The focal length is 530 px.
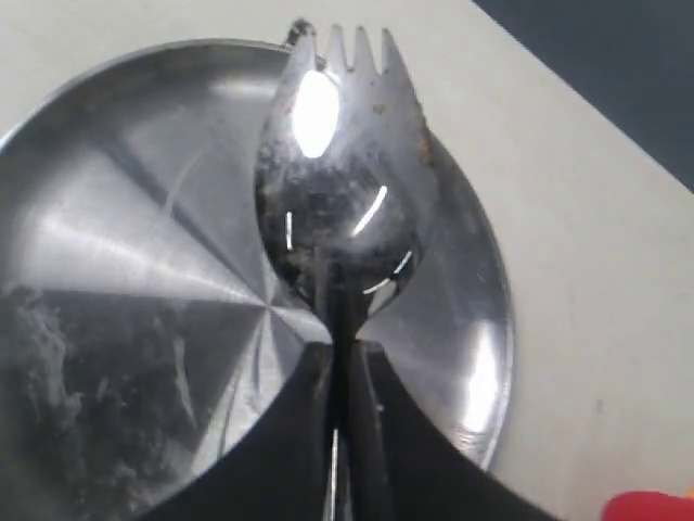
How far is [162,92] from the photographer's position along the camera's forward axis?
251 mm

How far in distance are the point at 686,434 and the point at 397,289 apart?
0.31 metres

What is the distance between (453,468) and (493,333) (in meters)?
0.21

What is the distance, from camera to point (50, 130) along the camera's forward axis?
8.97 inches

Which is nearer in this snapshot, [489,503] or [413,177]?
[489,503]

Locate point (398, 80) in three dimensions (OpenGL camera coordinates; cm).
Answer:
(1.1, 3.2, -10.9)

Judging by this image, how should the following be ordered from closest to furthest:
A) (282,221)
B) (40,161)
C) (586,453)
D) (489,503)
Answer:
(489,503)
(282,221)
(40,161)
(586,453)

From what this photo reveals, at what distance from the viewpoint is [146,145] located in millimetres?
247

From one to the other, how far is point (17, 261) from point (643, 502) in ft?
1.05

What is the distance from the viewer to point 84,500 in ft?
0.70

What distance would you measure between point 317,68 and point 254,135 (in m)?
0.17

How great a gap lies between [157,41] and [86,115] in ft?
0.18

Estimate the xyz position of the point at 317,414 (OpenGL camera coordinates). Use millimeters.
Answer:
(-5, -28, -85)

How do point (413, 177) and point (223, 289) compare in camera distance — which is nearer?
point (413, 177)

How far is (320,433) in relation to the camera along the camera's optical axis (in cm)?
8.0

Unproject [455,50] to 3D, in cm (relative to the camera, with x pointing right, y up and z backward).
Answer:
(6.7, 11.5, -32.8)

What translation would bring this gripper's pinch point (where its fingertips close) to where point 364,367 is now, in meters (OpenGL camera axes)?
(0.004, 0.007, 0.018)

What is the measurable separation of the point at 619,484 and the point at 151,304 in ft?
0.90

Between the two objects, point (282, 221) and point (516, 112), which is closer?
point (282, 221)

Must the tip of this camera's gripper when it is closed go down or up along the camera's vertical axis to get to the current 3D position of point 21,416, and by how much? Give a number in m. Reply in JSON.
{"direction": "down", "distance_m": 0.038}

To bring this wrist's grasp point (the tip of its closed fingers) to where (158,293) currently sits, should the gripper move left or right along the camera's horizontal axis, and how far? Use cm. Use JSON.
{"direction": "left", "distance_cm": 8.3}

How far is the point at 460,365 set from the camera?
27.1 cm

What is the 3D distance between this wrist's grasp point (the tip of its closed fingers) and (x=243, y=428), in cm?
13.8

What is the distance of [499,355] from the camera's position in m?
0.27

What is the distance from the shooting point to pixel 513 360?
0.28m

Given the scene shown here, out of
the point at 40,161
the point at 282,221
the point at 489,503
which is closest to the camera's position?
the point at 489,503

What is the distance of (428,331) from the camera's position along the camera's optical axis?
0.893 feet
